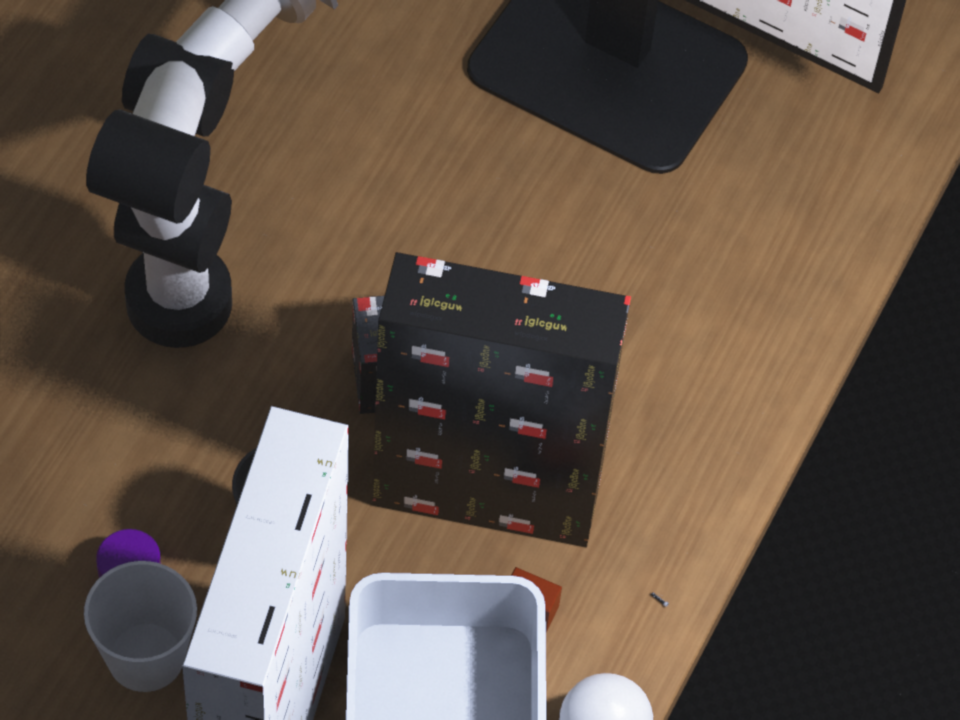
**Looking at this photo, is the box at [276, 581] farther from the camera than point [164, 325]? Reply YES or NO.**
NO

**What's the camera depth reading for point [676, 79] (m)? Reply in plain English.**
Depth: 2.72 metres.

**what depth is the cup at [141, 623] at
[m] Reply in plain English.**
About 2.43 metres from the camera.

**Checking: how far is point [491, 134] from my camera right now (m)? Reply in plain English.**
2.70 metres, roughly.

